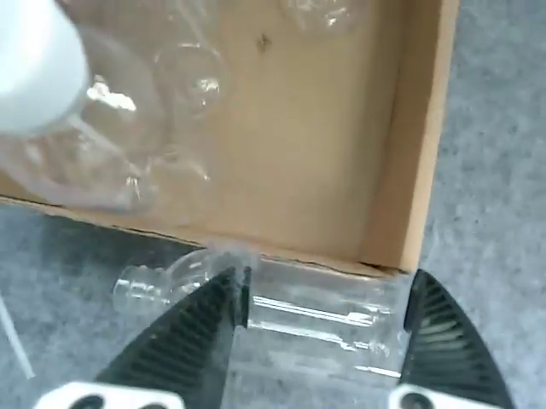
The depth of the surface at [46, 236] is 170 mm.
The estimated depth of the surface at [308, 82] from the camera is 179 mm.
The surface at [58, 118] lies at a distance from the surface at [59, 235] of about 127 mm.
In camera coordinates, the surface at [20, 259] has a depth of 169 mm.
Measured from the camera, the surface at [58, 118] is 63 mm away.
